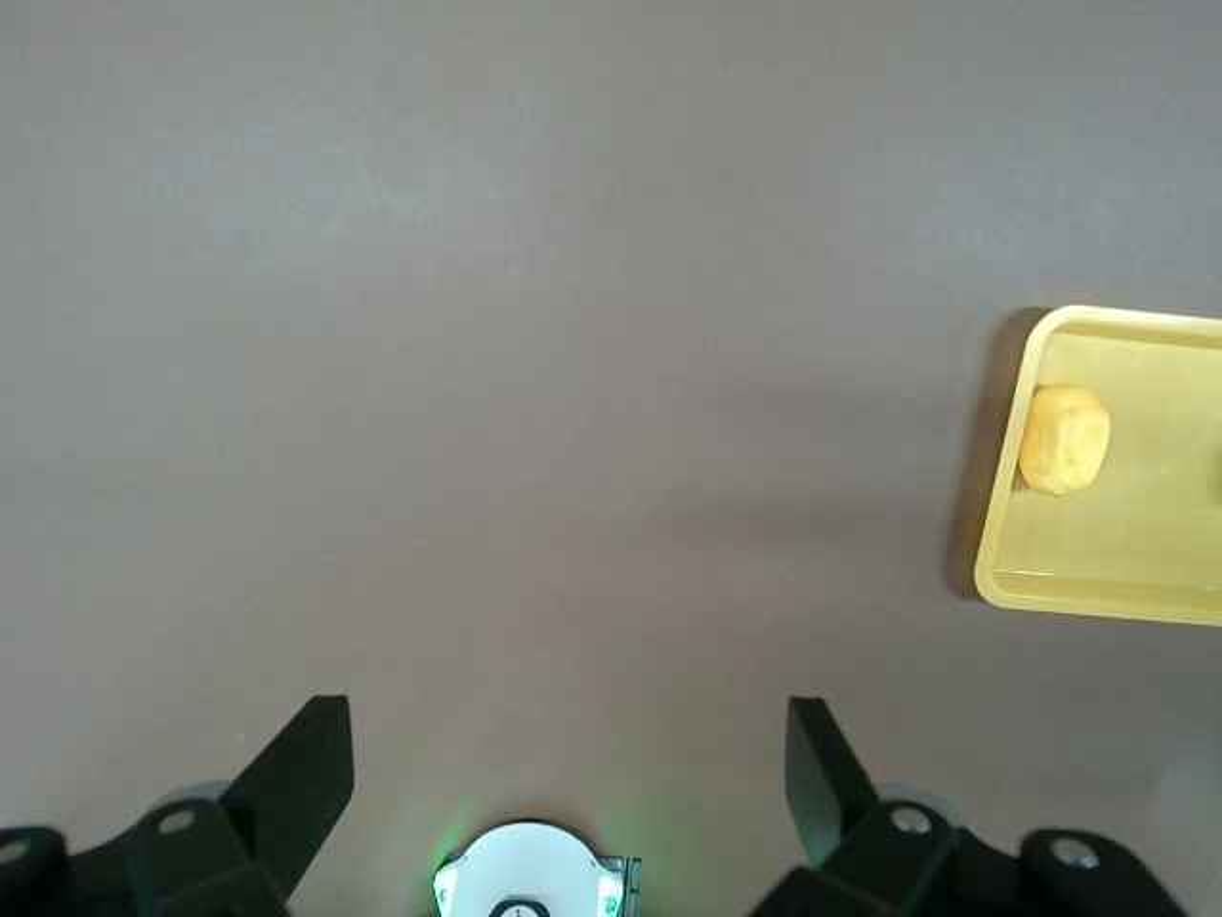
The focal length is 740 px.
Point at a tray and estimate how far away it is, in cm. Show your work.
Location: (1127, 545)
Opposite edges: (1096, 613), (1122, 310)
Span in the image = √((1122 - 1096)² + (613 - 310)²) = 304 px
Physical span ≈ 26.5 cm
Distance from the camera = focal length · physical span / span in the image = 740 · 26.5 / 304 = 64.5 cm
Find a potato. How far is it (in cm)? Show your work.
Location: (1062, 449)
Opposite edges: (1052, 493), (1078, 386)
Span in the image = √((1078 - 1052)² + (493 - 386)²) = 110 px
Physical span ≈ 9.0 cm
Distance from the camera = focal length · physical span / span in the image = 740 · 9.0 / 110 = 60.5 cm
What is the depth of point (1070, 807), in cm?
71.7
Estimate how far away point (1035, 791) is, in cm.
71.4
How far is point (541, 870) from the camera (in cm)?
71.3
